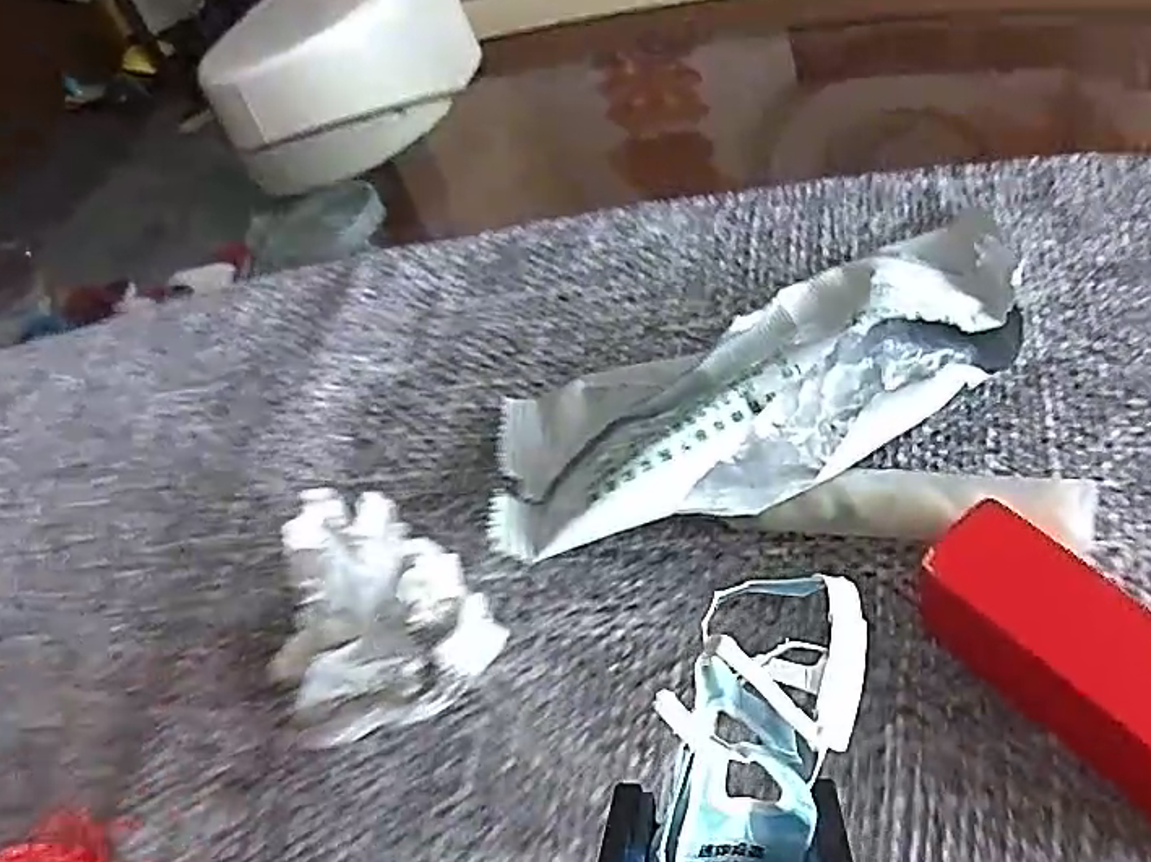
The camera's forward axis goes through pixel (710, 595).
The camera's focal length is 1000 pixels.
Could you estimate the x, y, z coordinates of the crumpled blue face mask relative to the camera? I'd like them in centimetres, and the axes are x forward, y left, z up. (11.3, -0.3, -3.1)
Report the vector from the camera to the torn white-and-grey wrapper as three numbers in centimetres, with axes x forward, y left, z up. (17.8, -1.0, 3.0)
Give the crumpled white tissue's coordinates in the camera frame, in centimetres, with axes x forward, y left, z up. (17.8, 6.0, -0.8)
